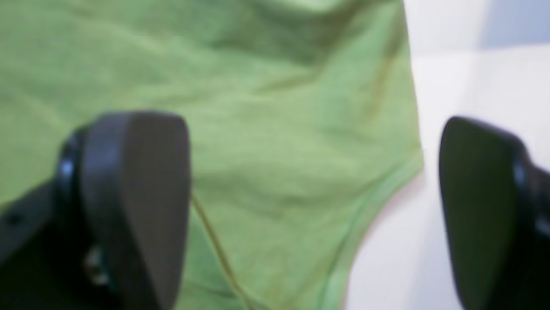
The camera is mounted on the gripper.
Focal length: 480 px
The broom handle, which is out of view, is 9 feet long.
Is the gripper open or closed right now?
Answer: The gripper is open.
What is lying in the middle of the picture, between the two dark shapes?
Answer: A piece of green fabric
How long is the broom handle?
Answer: The broom handle is 9 feet long.
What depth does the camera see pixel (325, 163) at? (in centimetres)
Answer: 22.7
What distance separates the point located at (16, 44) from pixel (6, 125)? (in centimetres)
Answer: 3.1
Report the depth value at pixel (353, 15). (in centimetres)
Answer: 23.6
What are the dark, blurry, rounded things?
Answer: The gripper's fingers
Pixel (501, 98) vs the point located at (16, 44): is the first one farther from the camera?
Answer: Yes
